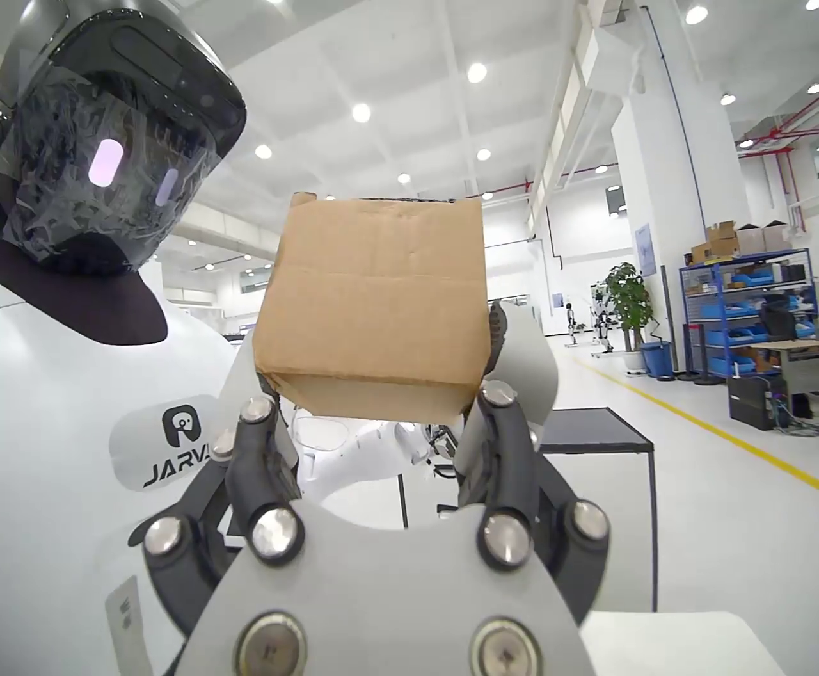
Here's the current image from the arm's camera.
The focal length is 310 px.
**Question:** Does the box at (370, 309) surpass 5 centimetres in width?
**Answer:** yes

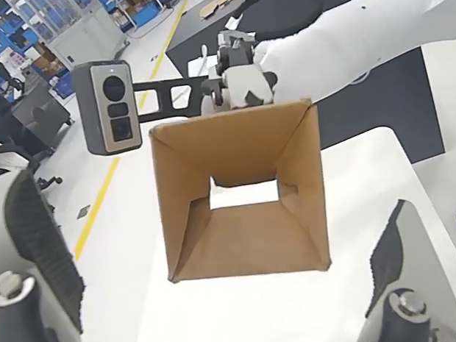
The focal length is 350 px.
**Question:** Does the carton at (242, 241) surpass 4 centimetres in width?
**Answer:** yes

